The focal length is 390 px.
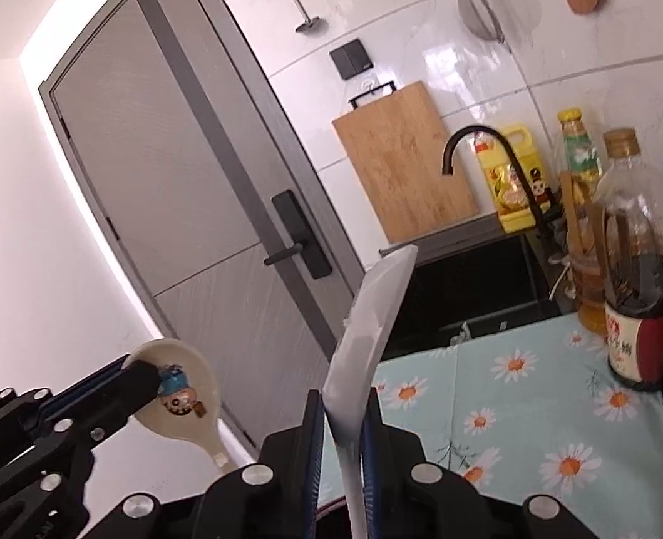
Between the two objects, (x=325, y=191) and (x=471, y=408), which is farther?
(x=325, y=191)

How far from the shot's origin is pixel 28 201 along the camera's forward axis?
3.718 feet

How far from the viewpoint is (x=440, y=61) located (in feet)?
2.65

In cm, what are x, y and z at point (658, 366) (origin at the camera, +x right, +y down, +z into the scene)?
(31.6, 8.4, 26.2)

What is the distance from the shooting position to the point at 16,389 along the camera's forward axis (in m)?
0.92

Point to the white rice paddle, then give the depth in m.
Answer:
(367, 367), 0.110 m

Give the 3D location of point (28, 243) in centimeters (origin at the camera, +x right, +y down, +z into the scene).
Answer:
(-112.9, -12.8, 110.5)

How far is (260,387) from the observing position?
145.8cm

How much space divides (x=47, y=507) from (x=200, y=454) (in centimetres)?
167.2

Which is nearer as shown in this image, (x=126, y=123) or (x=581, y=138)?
(x=581, y=138)

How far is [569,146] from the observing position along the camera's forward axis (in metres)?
0.45

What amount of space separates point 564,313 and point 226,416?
4.953 feet

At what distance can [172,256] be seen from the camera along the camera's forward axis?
1316 mm

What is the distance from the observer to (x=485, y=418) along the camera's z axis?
0.39m

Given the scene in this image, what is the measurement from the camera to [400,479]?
7.7 cm

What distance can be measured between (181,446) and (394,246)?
120.5cm

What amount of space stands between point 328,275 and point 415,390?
690 mm

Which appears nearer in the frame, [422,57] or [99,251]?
[422,57]
